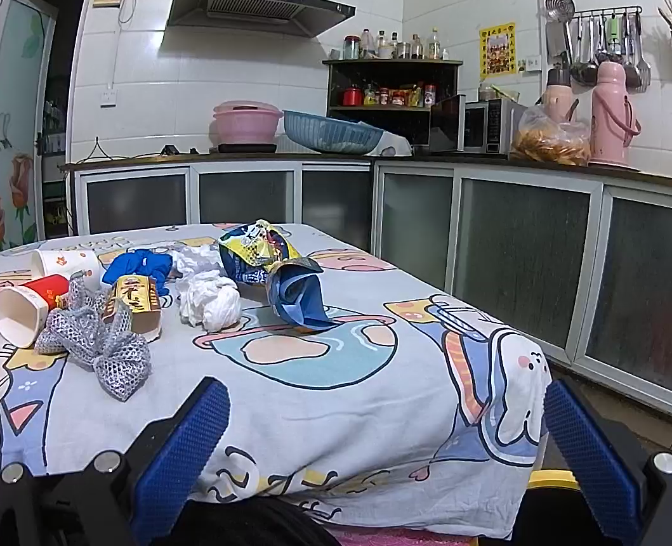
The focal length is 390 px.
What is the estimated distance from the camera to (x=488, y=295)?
4.384 ft

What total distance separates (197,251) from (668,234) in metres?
1.064

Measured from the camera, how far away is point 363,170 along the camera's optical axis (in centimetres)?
185.9

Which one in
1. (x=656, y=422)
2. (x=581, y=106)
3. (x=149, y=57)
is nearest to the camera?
(x=656, y=422)

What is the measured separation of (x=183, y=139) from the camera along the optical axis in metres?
1.922

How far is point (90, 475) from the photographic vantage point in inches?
2.56

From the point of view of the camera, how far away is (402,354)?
323mm

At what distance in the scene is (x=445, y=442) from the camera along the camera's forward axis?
304 mm

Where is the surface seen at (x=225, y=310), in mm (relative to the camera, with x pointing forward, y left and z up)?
(347, 102, -34)

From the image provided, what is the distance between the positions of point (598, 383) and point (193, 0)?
231.0cm

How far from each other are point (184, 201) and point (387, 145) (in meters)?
1.219

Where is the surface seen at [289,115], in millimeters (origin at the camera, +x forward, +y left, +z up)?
(1735, 237, 741)

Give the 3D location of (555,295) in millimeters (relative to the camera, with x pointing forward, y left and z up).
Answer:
(1077, -679, -71)

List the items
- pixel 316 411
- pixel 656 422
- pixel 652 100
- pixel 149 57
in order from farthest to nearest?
1. pixel 149 57
2. pixel 652 100
3. pixel 656 422
4. pixel 316 411

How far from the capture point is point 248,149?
5.544ft

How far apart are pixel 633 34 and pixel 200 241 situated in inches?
69.48

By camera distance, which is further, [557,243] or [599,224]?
[557,243]

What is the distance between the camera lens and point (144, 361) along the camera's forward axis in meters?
0.247

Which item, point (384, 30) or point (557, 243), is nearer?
point (557, 243)

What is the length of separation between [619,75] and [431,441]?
4.761 feet

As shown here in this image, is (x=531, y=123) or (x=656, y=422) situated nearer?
(x=656, y=422)

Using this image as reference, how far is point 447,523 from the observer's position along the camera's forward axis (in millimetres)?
323

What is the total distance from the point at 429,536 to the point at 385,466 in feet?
0.520
